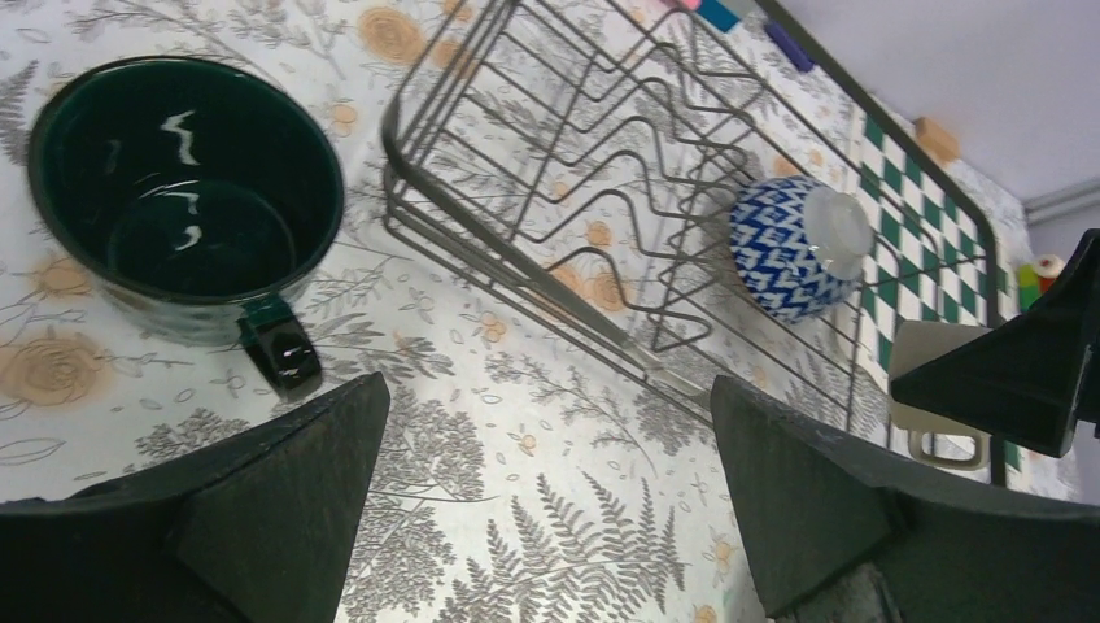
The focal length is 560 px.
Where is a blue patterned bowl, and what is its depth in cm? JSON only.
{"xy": [799, 230], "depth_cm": 37.4}
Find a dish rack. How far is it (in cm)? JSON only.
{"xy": [571, 130], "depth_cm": 38.6}
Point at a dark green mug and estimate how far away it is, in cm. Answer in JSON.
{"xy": [184, 165], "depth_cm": 23.3}
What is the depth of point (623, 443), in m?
0.343
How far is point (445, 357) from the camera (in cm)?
29.9
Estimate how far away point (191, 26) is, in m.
0.275
